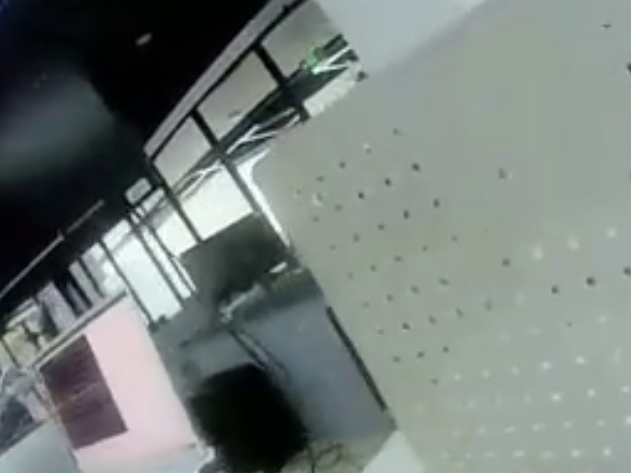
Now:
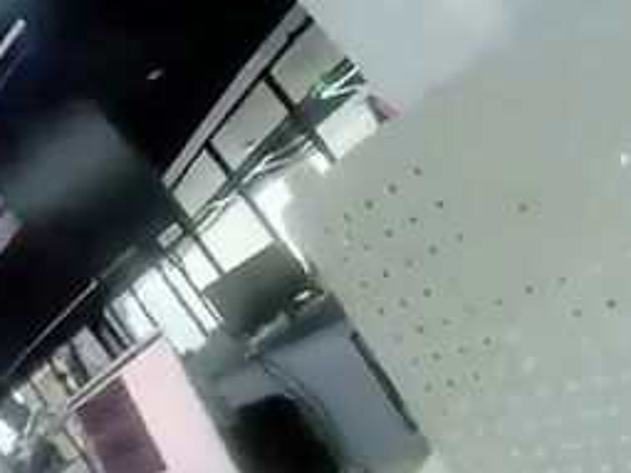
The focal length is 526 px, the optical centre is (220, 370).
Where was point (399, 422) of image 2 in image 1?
[370, 399]
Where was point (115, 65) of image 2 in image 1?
[100, 24]
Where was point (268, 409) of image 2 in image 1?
[238, 379]
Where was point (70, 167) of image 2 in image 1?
[43, 119]
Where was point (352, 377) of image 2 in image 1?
[324, 351]
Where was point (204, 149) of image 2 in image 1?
[189, 117]
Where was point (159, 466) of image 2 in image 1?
[119, 427]
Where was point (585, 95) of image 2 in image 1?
[574, 64]
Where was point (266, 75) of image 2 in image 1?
[256, 47]
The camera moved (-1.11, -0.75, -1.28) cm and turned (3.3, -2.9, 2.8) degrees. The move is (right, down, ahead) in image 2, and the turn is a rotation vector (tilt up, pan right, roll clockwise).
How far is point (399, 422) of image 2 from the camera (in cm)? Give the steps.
In image 1: (370, 399)
Lens distortion: too large to triangulate
Estimated depth ≈ 270.4 cm
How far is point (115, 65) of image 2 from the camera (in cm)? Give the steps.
In image 1: (100, 24)
Lens distortion: too large to triangulate
Estimated depth ≈ 279.1 cm
